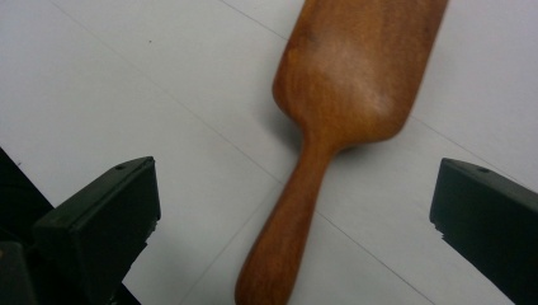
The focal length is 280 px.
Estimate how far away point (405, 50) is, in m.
0.156
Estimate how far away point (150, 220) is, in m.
0.086
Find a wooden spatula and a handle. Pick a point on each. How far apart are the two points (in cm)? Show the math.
Wooden spatula: pixel (348, 79), depth ≈ 15.6 cm
Handle: pixel (265, 281), depth ≈ 14.3 cm
Difference across the image ≈ 11.8 cm
Depth difference = 15.6 - 14.3 = 1.3 cm
Distance = √(difference across the image² + depth difference²) = √(11.8² + 1.3²) = 11.9 cm
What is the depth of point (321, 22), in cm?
16.6
